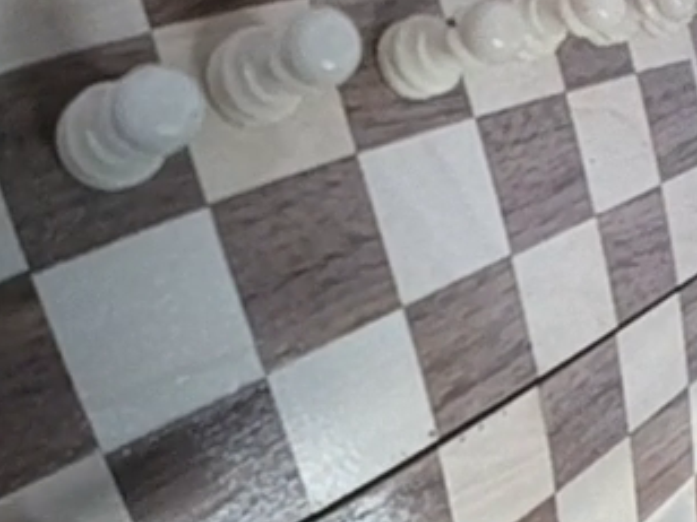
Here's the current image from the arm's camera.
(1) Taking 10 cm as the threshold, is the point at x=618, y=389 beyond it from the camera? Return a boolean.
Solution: true
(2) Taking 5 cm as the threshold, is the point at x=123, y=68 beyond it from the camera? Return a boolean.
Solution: true
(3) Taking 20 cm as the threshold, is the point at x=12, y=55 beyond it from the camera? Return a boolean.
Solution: false
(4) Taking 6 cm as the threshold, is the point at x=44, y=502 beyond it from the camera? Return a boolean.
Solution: true
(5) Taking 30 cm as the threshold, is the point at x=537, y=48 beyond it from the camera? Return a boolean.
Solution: false
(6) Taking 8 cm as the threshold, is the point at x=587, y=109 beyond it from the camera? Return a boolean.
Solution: true
